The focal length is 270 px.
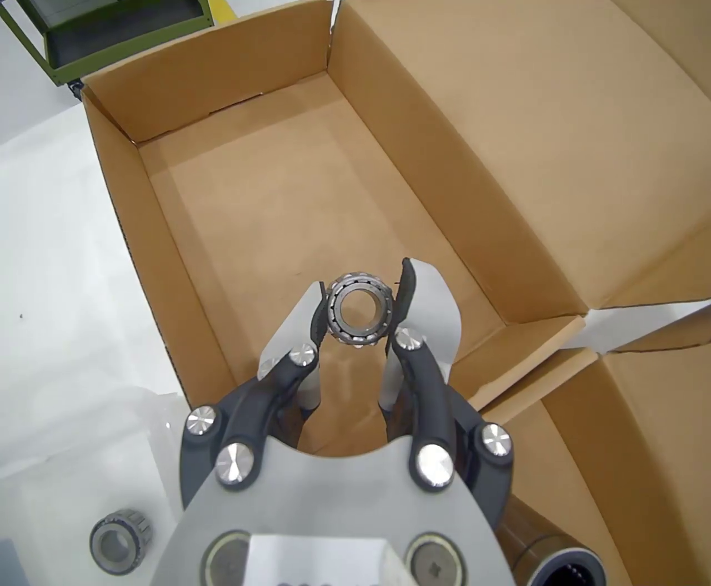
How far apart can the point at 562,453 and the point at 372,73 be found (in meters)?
0.334

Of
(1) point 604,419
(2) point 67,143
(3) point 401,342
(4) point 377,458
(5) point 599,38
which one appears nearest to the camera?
(4) point 377,458

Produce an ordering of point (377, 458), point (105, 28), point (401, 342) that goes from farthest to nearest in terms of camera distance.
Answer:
point (105, 28)
point (401, 342)
point (377, 458)

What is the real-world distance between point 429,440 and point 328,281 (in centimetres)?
15.9

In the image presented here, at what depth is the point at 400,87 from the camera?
0.645ft

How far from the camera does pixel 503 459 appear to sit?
63mm

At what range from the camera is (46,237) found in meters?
0.219

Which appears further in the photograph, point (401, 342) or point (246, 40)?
point (246, 40)

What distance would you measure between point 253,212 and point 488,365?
208mm

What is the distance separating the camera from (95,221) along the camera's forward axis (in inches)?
8.81

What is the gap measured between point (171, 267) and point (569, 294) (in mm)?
256

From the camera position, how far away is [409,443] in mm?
62

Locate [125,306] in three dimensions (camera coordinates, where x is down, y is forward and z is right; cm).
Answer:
(2.0, 20.6, -17.2)

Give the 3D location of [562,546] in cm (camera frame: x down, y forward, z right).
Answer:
(13.0, 11.2, 10.8)

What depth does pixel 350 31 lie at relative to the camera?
0.698ft

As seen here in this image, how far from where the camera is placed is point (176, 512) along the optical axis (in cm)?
16.9

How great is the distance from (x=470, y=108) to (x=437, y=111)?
0.022 m

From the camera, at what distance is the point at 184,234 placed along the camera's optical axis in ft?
0.712

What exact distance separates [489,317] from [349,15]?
27.2cm

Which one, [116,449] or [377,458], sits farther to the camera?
[116,449]

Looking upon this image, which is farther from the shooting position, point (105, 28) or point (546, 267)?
point (105, 28)

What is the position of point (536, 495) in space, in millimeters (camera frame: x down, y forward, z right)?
(156, 176, 140)

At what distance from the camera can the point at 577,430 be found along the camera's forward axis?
0.559 feet
